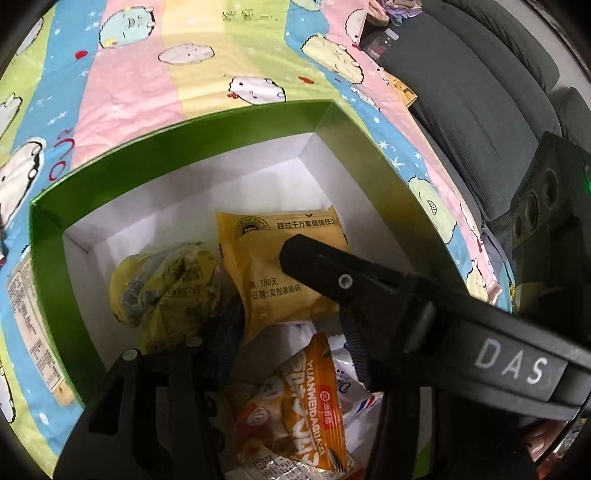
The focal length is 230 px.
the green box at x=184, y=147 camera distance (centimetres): 10.4
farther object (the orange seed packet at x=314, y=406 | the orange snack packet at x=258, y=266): orange snack packet
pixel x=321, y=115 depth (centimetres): 15.2
